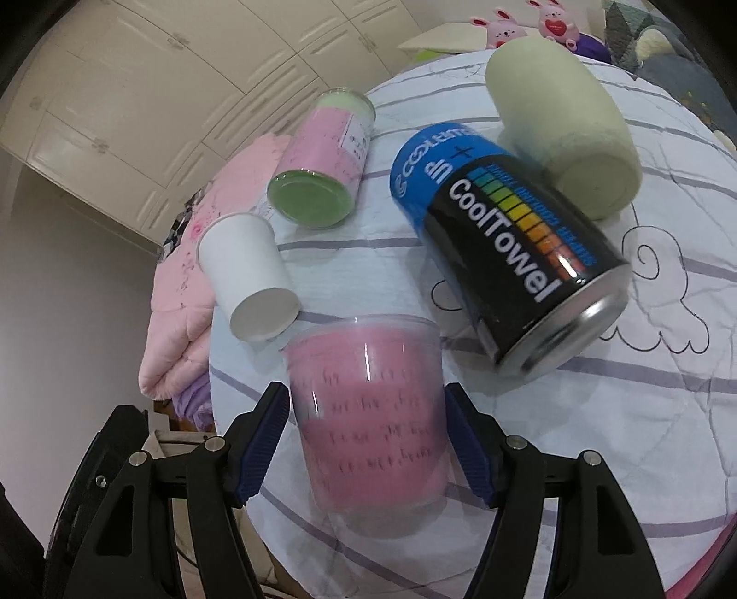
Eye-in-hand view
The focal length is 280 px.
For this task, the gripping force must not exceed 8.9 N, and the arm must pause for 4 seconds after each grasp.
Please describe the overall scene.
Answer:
The scene is an indoor space viewed from a camera above a black gripper, with assorted cups and cylindrical containers lying or standing on white striped fabric. Pink padded fabric lies to one side, and pale panelled cabinets are visible behind it. Two pink rabbit-like figures appear in the background.
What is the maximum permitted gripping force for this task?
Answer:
8.9 N
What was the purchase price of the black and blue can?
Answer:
The purchase price of the can cannot be determined from the photo.
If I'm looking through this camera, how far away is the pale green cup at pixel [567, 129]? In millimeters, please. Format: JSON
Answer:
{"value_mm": 76}
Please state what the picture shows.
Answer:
The picture shows a black gripper around a container with pink contents, with several cups and cans on a white striped fabric surface.
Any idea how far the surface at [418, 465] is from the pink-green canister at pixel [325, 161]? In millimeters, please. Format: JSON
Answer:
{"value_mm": 183}
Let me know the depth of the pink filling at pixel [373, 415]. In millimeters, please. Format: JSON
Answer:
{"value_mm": 89}
